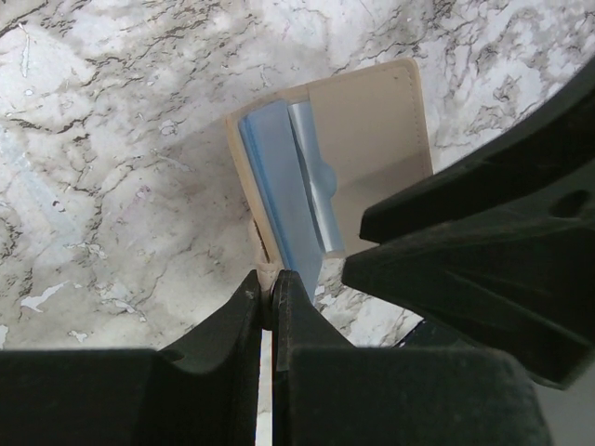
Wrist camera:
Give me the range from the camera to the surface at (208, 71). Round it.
8 in
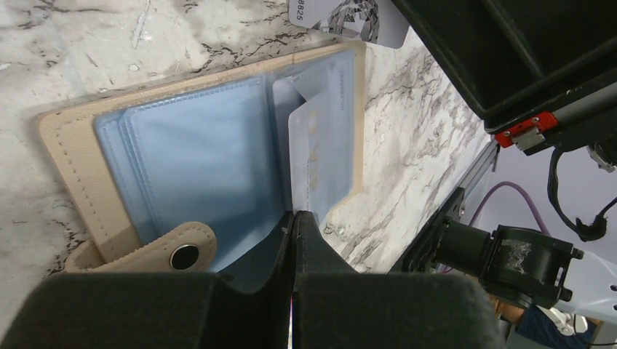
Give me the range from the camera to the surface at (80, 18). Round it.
3 in
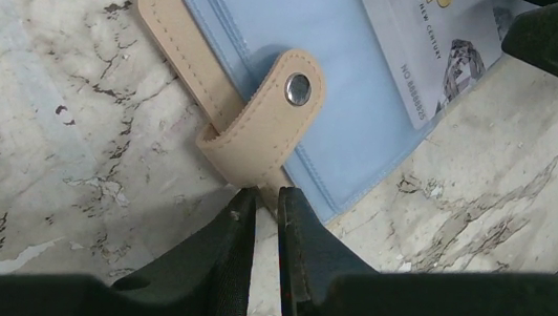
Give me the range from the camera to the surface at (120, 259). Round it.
5 in
